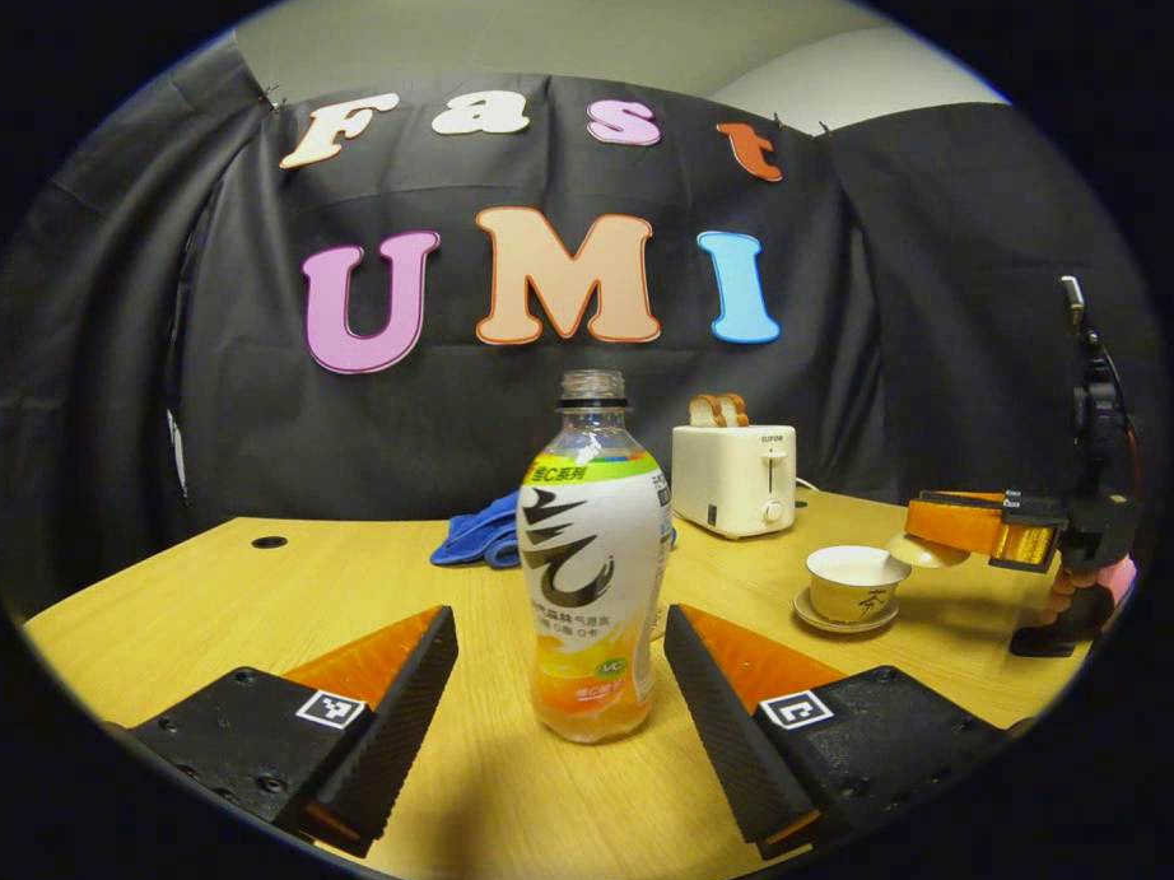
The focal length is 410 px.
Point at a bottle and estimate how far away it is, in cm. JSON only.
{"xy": [595, 494], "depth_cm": 13.9}
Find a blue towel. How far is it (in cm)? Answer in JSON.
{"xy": [481, 536], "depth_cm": 49.3}
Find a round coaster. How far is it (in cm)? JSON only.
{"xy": [810, 615], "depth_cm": 25.3}
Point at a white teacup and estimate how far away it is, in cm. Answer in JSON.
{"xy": [855, 571], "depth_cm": 25.2}
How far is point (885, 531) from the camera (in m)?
0.472
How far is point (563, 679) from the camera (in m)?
0.149
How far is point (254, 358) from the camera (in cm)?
70.1
